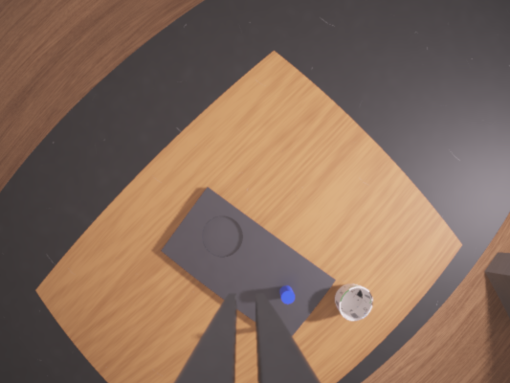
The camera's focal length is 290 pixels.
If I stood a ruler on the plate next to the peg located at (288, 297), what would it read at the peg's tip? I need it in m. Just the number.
0.032

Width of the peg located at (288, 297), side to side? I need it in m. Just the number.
0.016

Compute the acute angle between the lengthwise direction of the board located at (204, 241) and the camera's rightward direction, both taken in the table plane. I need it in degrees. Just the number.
36

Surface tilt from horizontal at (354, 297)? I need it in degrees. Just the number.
0

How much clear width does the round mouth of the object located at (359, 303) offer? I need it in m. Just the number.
0.043

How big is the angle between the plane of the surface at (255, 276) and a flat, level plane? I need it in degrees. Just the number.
0

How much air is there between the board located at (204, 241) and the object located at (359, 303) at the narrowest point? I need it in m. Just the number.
0.013

